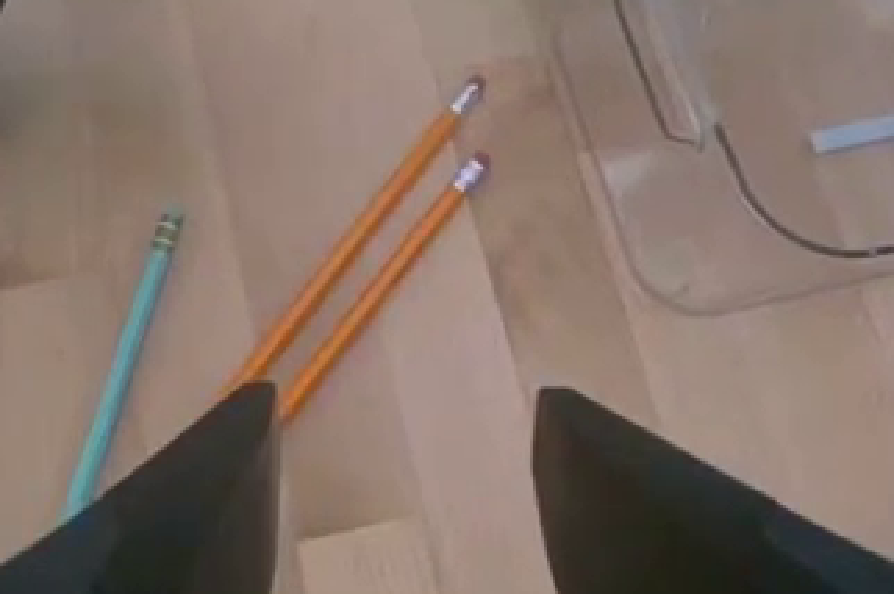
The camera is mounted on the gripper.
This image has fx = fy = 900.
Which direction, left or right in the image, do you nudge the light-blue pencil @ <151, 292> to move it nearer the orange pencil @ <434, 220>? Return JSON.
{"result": "right"}

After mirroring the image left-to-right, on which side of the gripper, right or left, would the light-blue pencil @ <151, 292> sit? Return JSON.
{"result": "right"}

